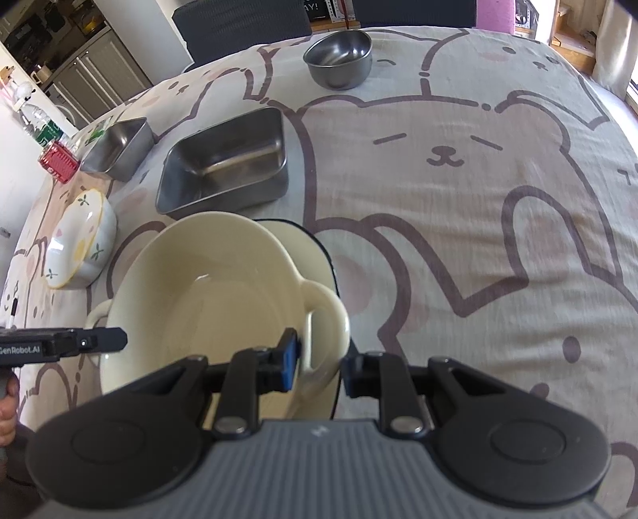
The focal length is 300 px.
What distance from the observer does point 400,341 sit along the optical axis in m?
0.200

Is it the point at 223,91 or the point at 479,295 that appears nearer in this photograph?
the point at 479,295

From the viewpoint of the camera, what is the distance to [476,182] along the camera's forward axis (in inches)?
9.14

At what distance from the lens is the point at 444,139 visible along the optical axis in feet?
0.845

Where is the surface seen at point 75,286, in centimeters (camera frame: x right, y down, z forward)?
(-30.3, 2.0, 27.8)

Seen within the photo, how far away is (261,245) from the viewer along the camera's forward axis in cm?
16.4

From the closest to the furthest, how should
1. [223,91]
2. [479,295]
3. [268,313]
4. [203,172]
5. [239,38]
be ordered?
[268,313] → [479,295] → [203,172] → [223,91] → [239,38]

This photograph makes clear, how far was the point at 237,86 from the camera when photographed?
0.379 meters

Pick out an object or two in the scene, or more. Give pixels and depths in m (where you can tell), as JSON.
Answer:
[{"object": "red box", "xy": [60, 160]}, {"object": "plate", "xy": [307, 248]}, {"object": "bear-print cloth", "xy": [459, 200], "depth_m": 0.230}, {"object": "bowl", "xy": [207, 296], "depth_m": 0.196}]

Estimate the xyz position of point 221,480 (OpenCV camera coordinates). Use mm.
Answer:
(-17, 37, 40)

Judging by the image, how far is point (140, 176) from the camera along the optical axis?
35.1 centimetres

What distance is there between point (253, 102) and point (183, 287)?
0.930 ft

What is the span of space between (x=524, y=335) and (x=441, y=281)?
0.257ft

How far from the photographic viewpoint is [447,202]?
0.760 ft

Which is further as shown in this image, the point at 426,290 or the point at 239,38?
the point at 239,38

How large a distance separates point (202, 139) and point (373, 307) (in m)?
0.248

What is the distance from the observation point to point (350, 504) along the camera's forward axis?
37 mm

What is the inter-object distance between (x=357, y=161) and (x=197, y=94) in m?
0.334
